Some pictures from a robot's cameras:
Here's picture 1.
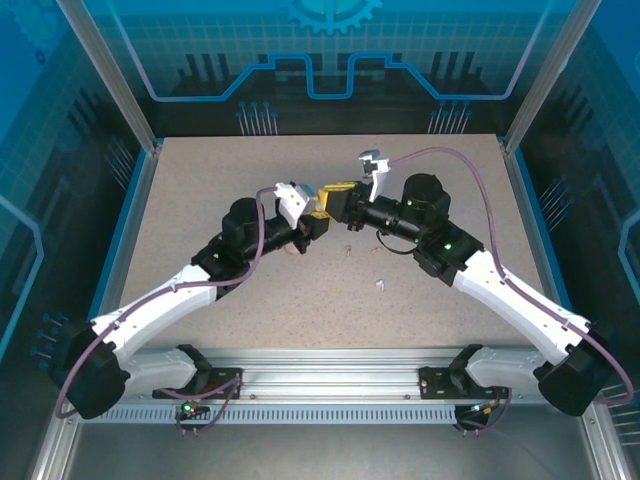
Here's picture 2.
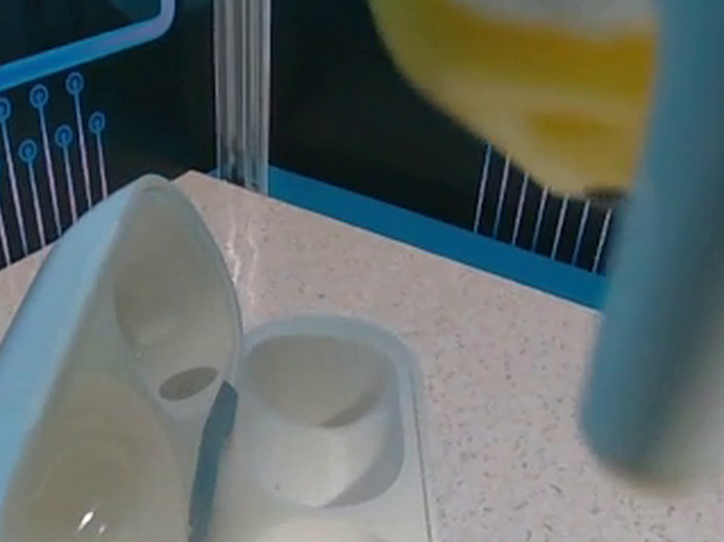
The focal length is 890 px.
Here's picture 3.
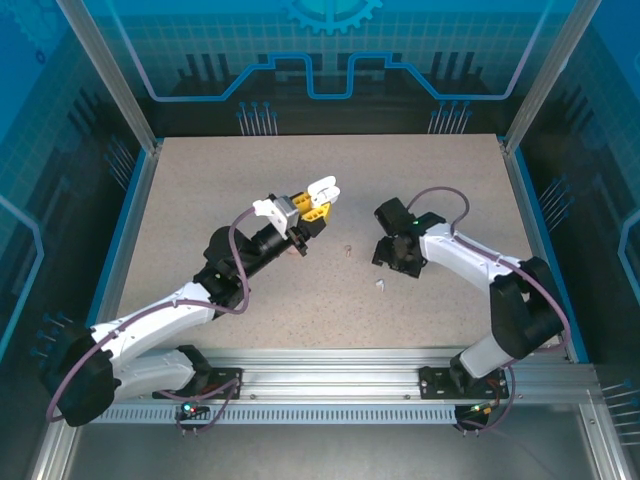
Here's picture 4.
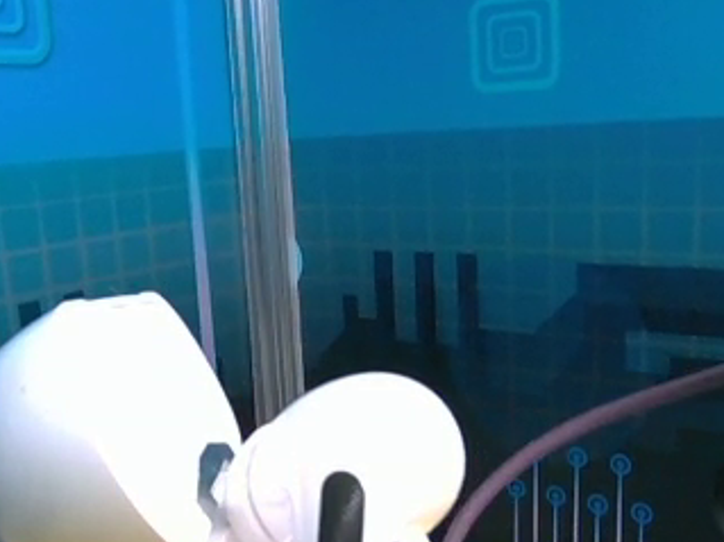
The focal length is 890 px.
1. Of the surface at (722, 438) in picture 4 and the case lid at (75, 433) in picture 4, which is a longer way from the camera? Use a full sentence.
For the surface at (722, 438) in picture 4 versus the case lid at (75, 433) in picture 4, the deeper object is the surface at (722, 438) in picture 4.
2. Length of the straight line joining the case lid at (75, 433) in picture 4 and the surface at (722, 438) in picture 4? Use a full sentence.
The surface at (722, 438) in picture 4 lies at a distance from the case lid at (75, 433) in picture 4 of about 698 mm.
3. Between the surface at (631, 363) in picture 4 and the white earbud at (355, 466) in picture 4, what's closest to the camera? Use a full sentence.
Between the surface at (631, 363) in picture 4 and the white earbud at (355, 466) in picture 4, the lens is nearest to the white earbud at (355, 466) in picture 4.
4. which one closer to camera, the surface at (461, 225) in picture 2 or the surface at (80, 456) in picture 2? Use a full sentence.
The nearer to the camera, of the surface at (461, 225) in picture 2 and the surface at (80, 456) in picture 2, is the surface at (80, 456) in picture 2.
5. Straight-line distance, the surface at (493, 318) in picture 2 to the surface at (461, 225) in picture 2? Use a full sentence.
The distance separating the surface at (493, 318) in picture 2 and the surface at (461, 225) in picture 2 is roughly 156 mm.
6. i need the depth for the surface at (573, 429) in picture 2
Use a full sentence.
The camera is separated from the surface at (573, 429) in picture 2 by 571 mm.
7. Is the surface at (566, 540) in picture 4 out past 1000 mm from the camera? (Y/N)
N
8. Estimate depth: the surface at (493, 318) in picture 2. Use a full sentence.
The distance between the lens and the surface at (493, 318) in picture 2 is 676 mm.
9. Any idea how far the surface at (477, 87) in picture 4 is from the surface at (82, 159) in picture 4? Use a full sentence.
A string stretched from the surface at (477, 87) in picture 4 to the surface at (82, 159) in picture 4 would measure 333 mm.
